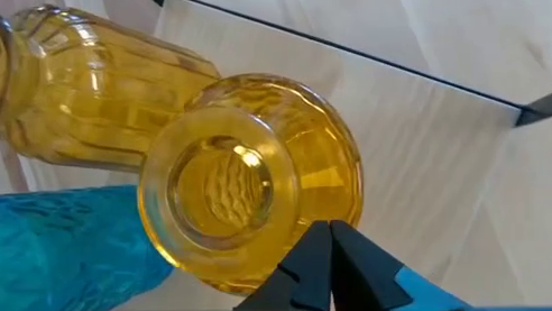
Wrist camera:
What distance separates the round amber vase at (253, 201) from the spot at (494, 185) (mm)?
~159 mm
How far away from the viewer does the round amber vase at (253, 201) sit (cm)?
~11.5 cm
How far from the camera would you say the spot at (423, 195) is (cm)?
~17.1 cm
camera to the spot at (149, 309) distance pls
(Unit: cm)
~21.7 cm
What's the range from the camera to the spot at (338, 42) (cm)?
~23.0 cm
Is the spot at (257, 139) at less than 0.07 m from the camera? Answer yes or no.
no
